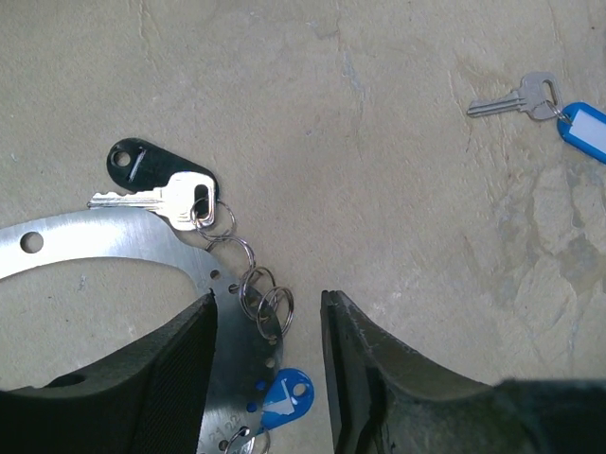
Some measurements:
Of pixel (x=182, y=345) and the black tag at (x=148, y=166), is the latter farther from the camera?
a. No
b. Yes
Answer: b. Yes
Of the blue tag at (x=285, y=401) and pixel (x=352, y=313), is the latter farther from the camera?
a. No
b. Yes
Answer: a. No
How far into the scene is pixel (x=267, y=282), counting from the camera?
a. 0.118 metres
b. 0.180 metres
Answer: b. 0.180 metres
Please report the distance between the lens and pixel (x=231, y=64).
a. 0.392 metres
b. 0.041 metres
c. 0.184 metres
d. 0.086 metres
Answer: c. 0.184 metres
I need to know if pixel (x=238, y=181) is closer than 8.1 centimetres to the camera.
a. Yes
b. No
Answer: b. No
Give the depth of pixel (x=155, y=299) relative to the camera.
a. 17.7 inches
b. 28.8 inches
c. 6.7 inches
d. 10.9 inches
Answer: c. 6.7 inches
